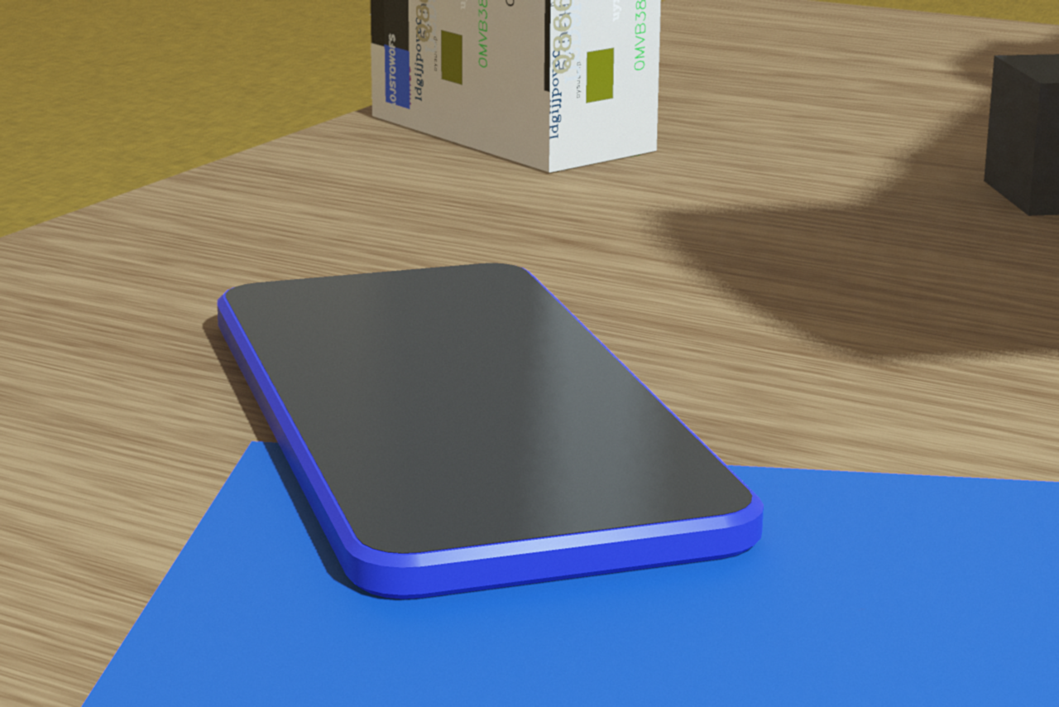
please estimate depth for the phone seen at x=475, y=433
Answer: 39.5cm.
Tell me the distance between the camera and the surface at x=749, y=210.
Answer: 57.5cm.
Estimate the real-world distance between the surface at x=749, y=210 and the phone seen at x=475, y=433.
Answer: 20.1cm.
